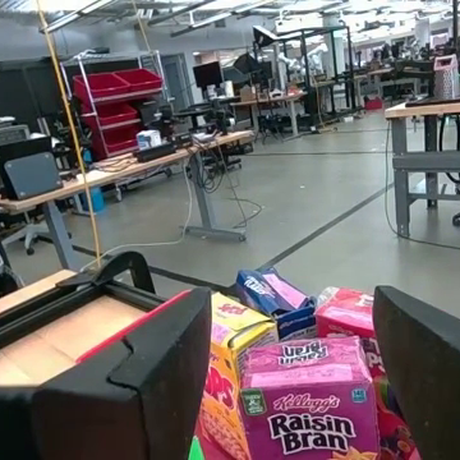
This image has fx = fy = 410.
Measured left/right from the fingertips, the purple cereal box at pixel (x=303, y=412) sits 1.8 cm right.
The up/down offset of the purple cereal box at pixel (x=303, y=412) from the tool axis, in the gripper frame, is 11.5 cm down.
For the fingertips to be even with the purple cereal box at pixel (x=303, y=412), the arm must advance 8.0 cm.
